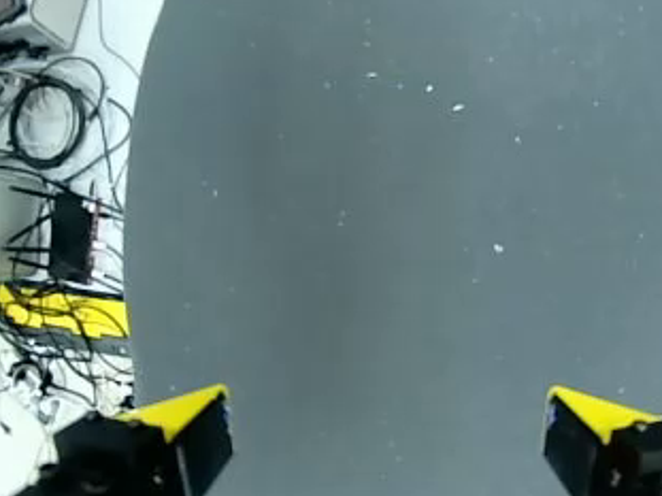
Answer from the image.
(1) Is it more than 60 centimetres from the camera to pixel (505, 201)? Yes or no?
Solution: no
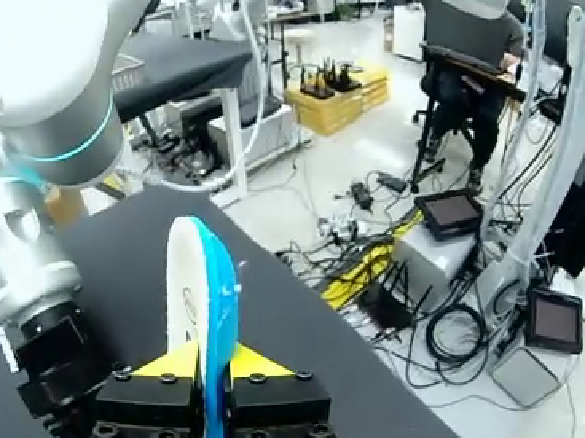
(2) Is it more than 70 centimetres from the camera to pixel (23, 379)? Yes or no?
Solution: no
